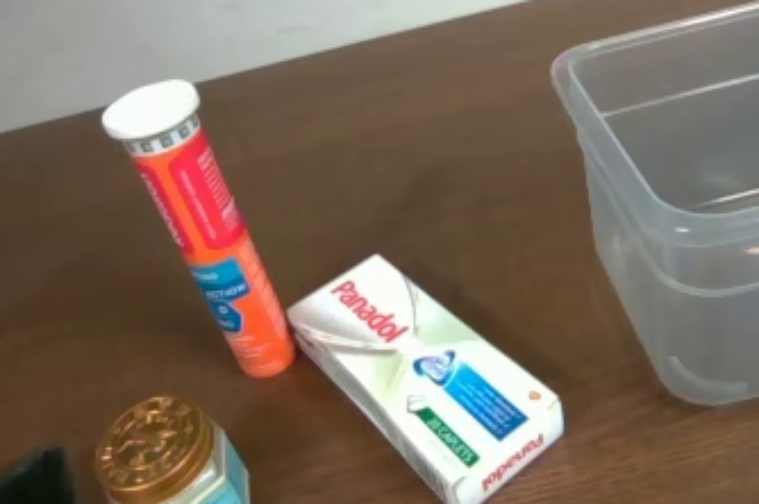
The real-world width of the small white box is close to 5 cm.
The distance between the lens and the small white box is 27 cm.
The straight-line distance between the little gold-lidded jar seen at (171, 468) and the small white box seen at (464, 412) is 10 cm.
